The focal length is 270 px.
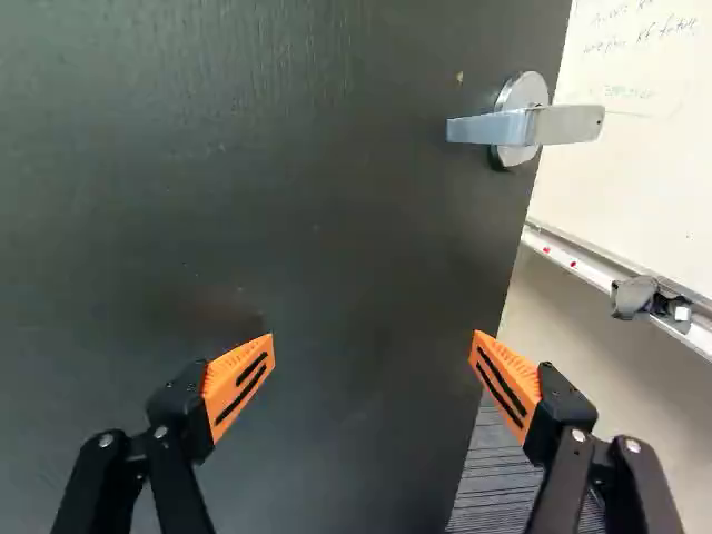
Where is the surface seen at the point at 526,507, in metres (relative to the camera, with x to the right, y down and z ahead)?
(0.490, 0.701, 0.788)

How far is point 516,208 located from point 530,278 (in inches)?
37.92

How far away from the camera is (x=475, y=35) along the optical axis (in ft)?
0.690

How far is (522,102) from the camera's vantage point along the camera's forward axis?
0.252m

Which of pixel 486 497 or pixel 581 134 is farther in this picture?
pixel 486 497

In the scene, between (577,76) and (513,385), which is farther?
(577,76)

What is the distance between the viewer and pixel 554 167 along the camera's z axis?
2.760 feet

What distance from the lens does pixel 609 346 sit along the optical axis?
781 millimetres

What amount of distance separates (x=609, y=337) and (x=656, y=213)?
406 mm

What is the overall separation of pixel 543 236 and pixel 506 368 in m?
0.941

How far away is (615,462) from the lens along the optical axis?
0.321 feet

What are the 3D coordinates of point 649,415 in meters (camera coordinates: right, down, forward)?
(0.746, 0.363, 0.671)

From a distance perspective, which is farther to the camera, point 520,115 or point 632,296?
point 632,296

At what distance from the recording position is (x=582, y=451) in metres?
0.097

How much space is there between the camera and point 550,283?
1.026 meters

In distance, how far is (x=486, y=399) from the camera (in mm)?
1118

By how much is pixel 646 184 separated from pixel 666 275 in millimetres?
204

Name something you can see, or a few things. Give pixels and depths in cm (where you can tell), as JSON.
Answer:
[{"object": "white board", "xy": [640, 189], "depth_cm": 58.4}, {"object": "door", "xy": [312, 201]}]
